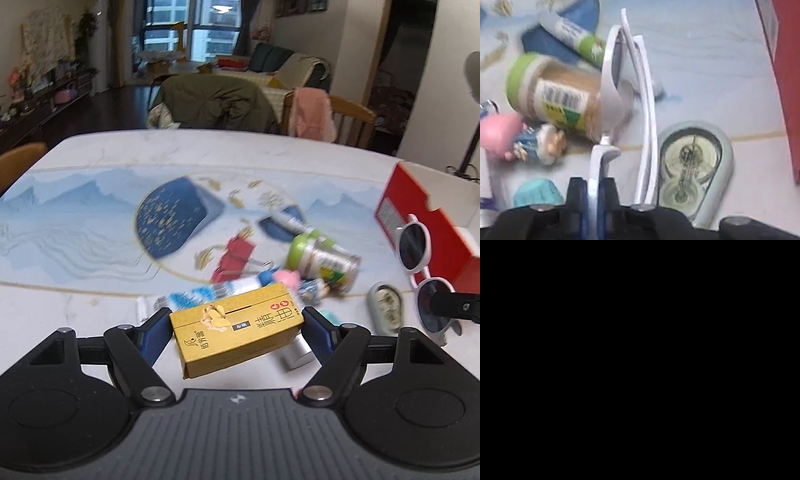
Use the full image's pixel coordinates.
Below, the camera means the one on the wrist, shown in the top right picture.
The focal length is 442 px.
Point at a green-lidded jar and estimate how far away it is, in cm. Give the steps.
Location: (555, 95)
Edges: (548, 123), (567, 63)
Apparent size = √((567 - 548)² + (123 - 63)²) = 63 px
True size ≈ 4.1 cm
Depth = focal length · true size / apparent size = 442 · 4.1 / 63 = 28.8 cm
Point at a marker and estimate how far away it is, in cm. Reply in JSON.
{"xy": [573, 36], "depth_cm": 35.5}
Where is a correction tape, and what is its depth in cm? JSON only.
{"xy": [691, 166], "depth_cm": 25.8}
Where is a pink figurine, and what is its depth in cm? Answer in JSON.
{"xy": [508, 133], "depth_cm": 28.9}
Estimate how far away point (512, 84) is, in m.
0.30
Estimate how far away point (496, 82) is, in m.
0.36
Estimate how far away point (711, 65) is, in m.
0.32
